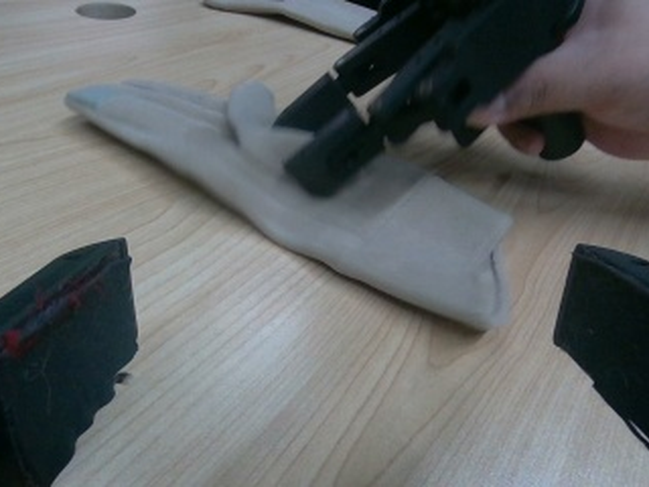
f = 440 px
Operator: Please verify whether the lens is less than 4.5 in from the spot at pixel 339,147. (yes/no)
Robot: no
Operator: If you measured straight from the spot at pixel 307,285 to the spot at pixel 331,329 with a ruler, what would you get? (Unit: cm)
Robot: 2 cm
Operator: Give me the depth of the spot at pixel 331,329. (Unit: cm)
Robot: 16 cm
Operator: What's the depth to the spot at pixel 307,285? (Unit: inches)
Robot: 7 in
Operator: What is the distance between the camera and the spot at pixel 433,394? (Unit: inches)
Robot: 6 in
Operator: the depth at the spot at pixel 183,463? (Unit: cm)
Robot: 12 cm
